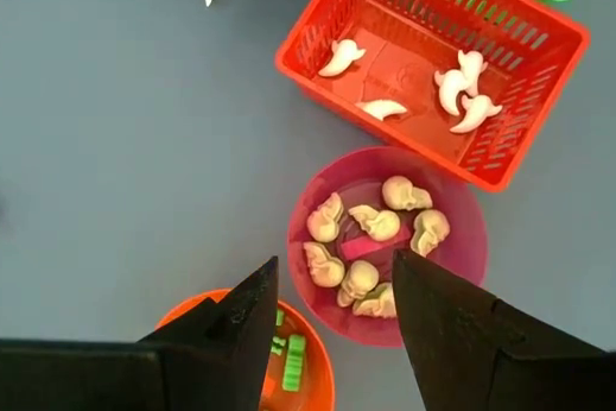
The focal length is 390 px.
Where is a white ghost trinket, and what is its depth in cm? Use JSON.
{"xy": [347, 52], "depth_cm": 27.7}
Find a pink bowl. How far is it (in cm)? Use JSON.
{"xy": [354, 177], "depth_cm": 27.4}
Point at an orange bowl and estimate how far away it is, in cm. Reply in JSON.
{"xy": [317, 380], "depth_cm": 25.4}
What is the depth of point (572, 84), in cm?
28.3
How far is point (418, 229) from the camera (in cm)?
26.2
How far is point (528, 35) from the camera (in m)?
0.247
